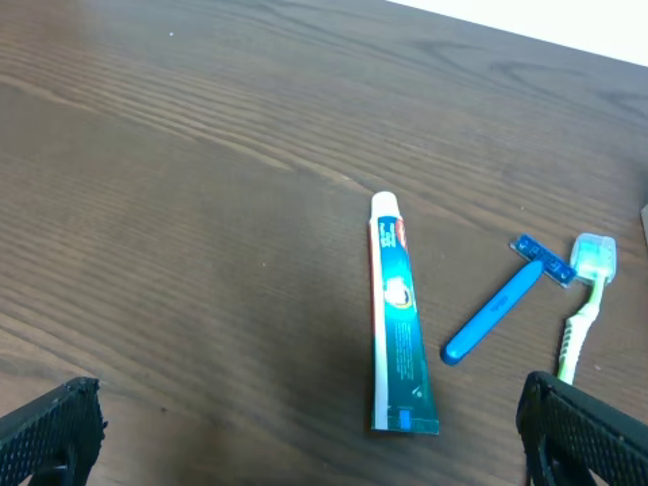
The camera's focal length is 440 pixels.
Along its own axes, the gripper should go toward the toothpaste tube seen at (404, 409) by 5.0 centimetres right and 9.1 centimetres down.
The toothbrush seen at (593, 254) lies ahead of the gripper tips, along the gripper axis, by 17.9 centimetres.
Ignoring sideways offset, the toothpaste tube seen at (404, 409) is ahead of the fingertips along the gripper's pointing direction by 8.2 centimetres.
The side of the gripper that the toothbrush seen at (593, 254) is on is the right.
